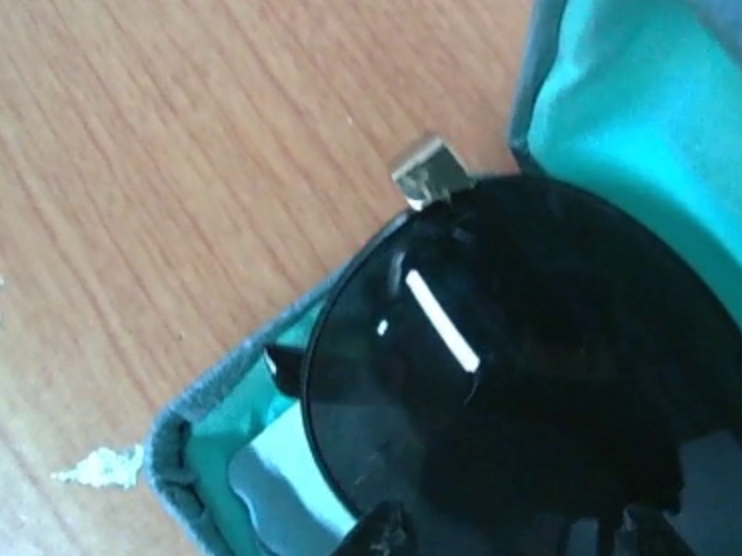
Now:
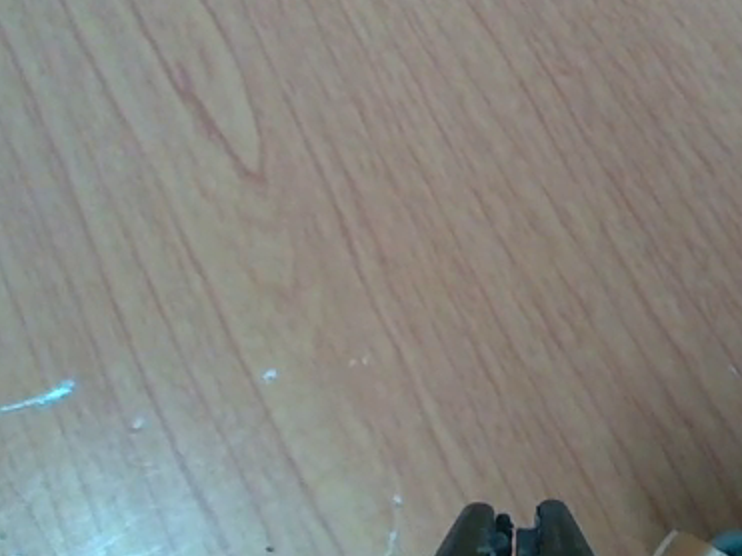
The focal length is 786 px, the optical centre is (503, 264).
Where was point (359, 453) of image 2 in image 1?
out of view
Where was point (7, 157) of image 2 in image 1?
out of view
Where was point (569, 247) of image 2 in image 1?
[179, 9]
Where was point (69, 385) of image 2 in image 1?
out of view
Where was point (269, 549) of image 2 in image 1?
out of view
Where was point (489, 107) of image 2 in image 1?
out of view
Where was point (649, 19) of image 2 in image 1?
out of view
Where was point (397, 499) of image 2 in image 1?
[0, 280]
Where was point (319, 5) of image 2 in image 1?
out of view
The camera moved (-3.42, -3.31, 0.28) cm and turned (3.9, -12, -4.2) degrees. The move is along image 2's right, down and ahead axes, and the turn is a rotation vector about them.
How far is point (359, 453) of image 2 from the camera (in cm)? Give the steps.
Match in image 1: out of view, so can't triangulate
Estimated depth ~ 13.5 cm
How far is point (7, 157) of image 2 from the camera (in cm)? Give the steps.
Match in image 1: out of view, so can't triangulate
Estimated depth ~ 15.6 cm
